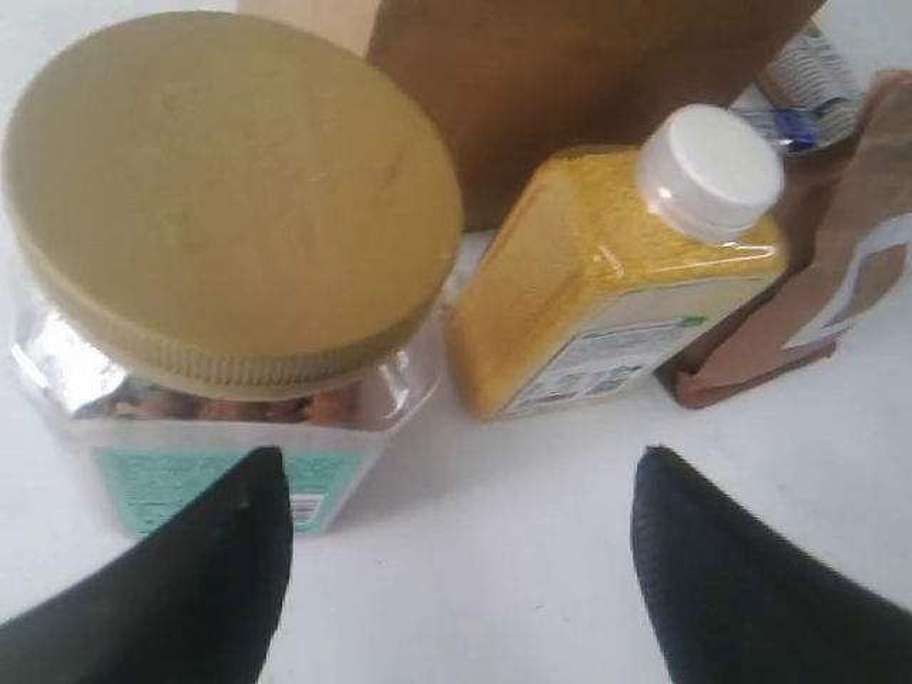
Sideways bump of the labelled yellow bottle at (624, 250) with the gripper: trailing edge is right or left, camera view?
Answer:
left
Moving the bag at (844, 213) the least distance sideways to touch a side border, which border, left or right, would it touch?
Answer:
right
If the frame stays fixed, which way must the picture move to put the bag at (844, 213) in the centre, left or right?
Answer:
left
